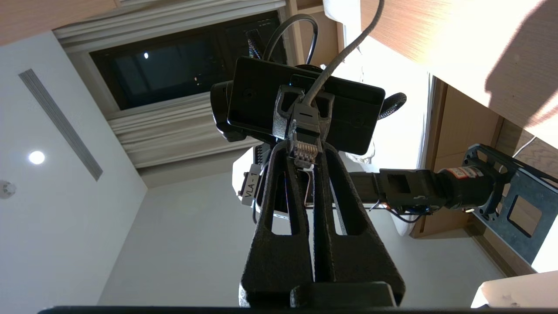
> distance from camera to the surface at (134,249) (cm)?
About 238.5 cm.
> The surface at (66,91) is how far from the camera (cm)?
About 220.8 cm.
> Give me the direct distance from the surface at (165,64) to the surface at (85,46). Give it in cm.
About 65.5 cm.
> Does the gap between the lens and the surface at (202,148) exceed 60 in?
Yep.
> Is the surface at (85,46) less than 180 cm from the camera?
Nope.
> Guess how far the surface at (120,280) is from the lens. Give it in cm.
About 215.1 cm.
